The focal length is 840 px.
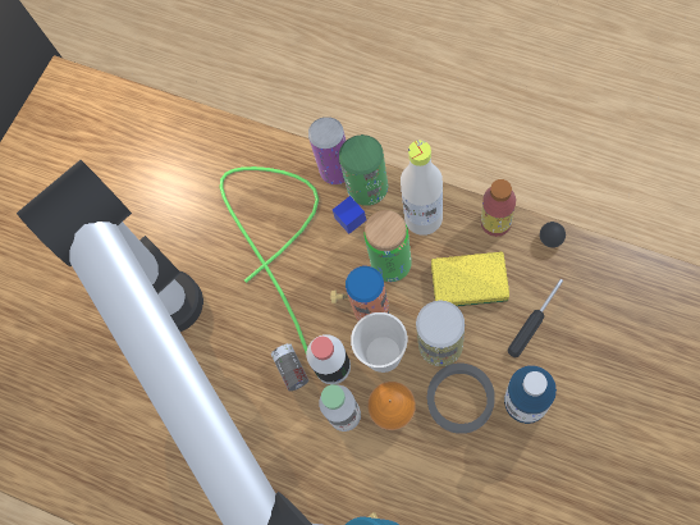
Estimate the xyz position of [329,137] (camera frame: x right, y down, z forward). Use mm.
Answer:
(-30, -184, 1237)

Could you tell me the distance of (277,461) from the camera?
122.1 centimetres

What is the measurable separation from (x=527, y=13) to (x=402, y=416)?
1.527 meters

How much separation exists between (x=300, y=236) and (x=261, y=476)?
1.913ft

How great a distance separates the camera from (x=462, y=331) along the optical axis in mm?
1134

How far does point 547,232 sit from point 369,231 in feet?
0.932

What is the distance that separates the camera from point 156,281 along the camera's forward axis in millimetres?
1154

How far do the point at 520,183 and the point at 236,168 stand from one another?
99.0cm

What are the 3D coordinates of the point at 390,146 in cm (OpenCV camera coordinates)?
(10.8, -30.7, 222.3)

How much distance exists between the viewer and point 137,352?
797 mm

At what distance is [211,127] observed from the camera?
1.417m

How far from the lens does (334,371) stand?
3.879 ft

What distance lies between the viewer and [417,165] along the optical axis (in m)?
1.118

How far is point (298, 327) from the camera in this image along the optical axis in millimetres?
1279

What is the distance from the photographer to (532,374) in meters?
1.092

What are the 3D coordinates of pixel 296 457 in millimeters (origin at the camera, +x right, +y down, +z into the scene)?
(-76, 277, 1220)
